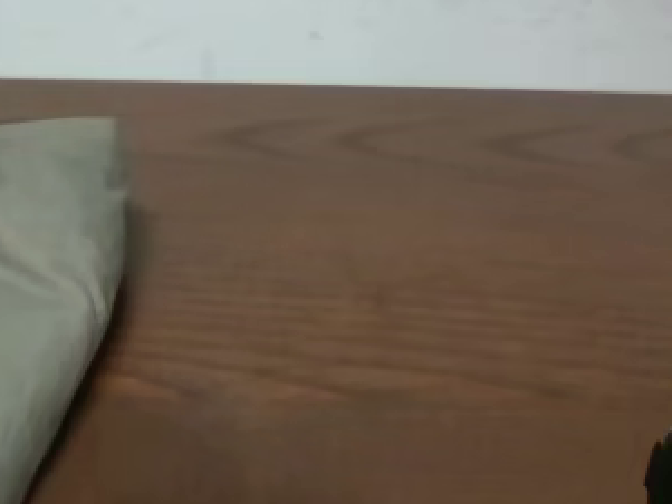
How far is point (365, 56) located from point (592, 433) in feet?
1.245

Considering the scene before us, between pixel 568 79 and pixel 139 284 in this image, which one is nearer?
pixel 139 284

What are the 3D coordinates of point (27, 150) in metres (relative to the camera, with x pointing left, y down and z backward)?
(0.143, -0.047, -0.330)

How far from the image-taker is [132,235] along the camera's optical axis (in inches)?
16.62

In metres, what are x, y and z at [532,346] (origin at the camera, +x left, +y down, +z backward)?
(-0.096, 0.046, -0.363)

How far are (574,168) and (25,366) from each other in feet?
1.277

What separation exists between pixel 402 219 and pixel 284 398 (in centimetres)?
16.3

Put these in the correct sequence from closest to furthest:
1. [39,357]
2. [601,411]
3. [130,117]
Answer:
1. [39,357]
2. [601,411]
3. [130,117]

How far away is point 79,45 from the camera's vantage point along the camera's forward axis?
1.923 ft

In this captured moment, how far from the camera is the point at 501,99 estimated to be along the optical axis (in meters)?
0.610

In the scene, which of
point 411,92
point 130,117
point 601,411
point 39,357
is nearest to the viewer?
point 39,357

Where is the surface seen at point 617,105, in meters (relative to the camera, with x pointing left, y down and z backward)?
(-0.235, -0.123, -0.607)

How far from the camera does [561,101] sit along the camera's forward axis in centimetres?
61.1

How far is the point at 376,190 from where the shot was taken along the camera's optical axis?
476mm

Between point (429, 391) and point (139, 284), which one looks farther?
point (139, 284)

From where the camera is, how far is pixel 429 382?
340 mm

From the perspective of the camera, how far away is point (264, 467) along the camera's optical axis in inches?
11.67

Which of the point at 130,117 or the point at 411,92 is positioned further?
the point at 411,92

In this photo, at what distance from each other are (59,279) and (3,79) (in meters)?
0.378

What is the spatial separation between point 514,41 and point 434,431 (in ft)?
1.283

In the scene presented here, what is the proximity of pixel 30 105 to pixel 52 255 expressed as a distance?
11.93 inches

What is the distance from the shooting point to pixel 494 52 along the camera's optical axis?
1.973ft

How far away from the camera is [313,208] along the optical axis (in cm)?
45.4
